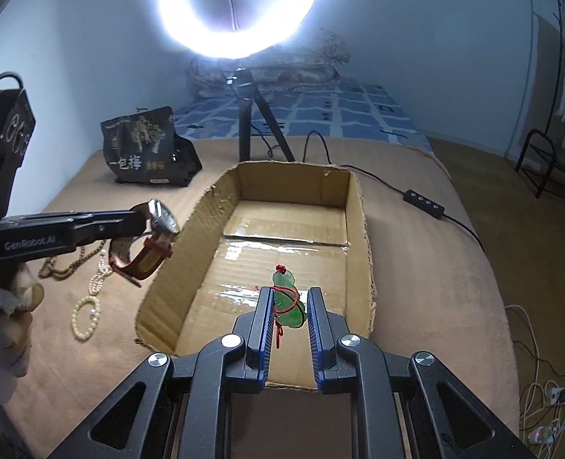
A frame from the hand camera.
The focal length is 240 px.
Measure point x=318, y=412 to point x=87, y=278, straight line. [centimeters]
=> The distance of point x=318, y=412 from point x=87, y=278 is about 34.2 cm.
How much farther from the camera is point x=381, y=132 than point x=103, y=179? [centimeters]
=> From the camera, point x=381, y=132 is more distant than point x=103, y=179 by 10.8 cm.
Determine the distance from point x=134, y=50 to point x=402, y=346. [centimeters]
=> Between point x=134, y=50 and point x=402, y=346, the distance is 112.9 cm.
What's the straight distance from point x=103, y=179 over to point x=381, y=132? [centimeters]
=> distance from point x=103, y=179 to point x=381, y=132 is roughly 74.5 cm
